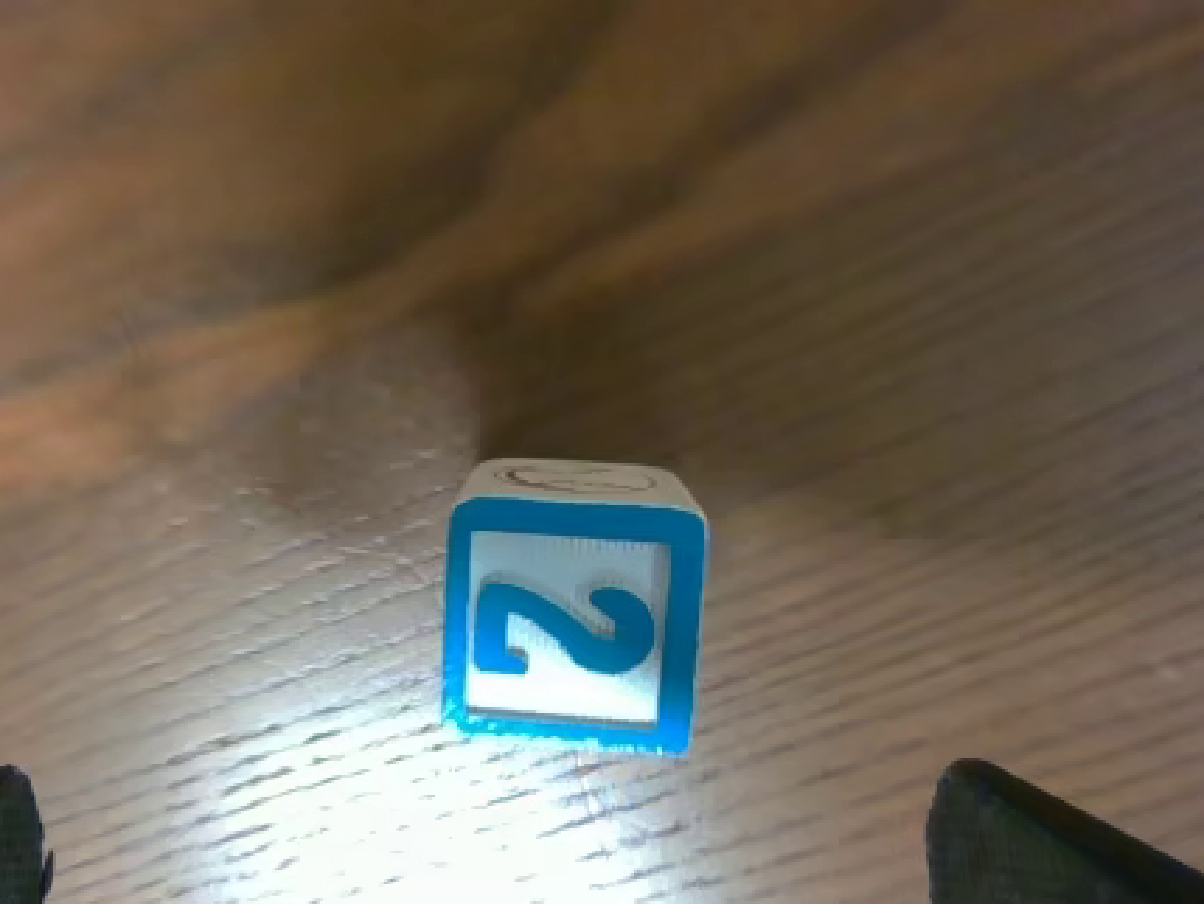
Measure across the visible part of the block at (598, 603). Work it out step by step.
Real size ≈ 2.9 cm
Opposite edges: (447, 589), (701, 614)
Size in pixels = √((701 − 447)² + (614 − 589)²) = 255 px
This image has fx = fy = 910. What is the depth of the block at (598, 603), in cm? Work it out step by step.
Distance from the camera = focal length × real size ÷ size in pixels = 910 × 2.9 ÷ 255 = 10.3 cm
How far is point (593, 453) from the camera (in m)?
0.13
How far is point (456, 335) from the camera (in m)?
0.13
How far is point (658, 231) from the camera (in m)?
0.12
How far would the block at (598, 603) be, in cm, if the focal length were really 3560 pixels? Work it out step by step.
Distance from the camera = focal length × real size ÷ size in pixels = 3560 × 2.9 ÷ 255 = 40.5 cm
